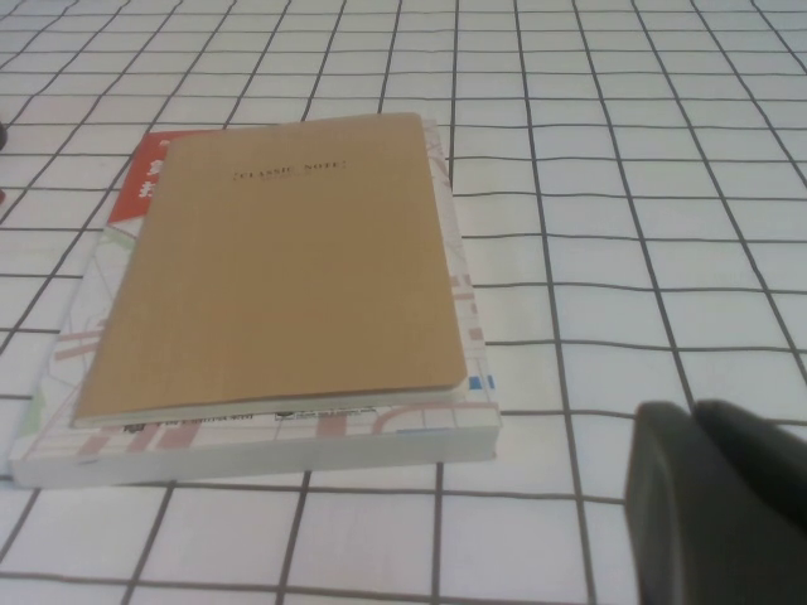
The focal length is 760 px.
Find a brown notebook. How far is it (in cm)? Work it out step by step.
Position in the image: (286, 286)
Opposite edges: (125, 278), (444, 255)
Span in the image = √((444 − 125)² + (278 − 255)²) = 320 px
Real span ≈ 14.2 cm
Distance from the camera = focal length × real span / span in the image = 760 × 14.2 / 320 = 33.7 cm
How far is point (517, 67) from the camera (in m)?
0.553
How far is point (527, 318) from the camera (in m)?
0.341
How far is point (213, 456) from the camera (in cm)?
27.1
